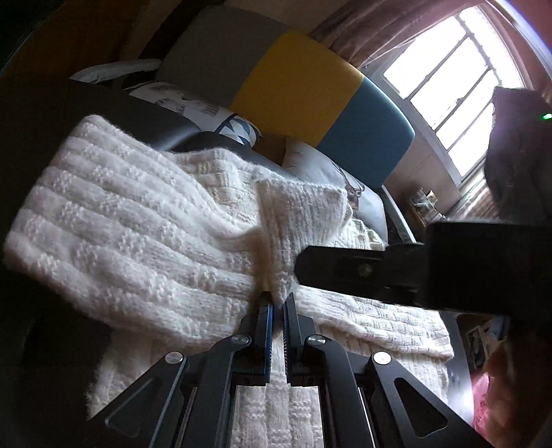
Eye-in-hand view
How far does the surface at <424, 170> lie from the point of view of this shot (mm)? Return JSON. Answer: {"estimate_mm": 1094}
From where this photo was taken, how far away is the surface at <229, 327> (mm)? Return JSON. Answer: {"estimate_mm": 110}
Estimate the real-world distance between the surface at <424, 170> and the surface at <322, 370>. Use mm. Return JSON. Answer: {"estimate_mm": 1512}
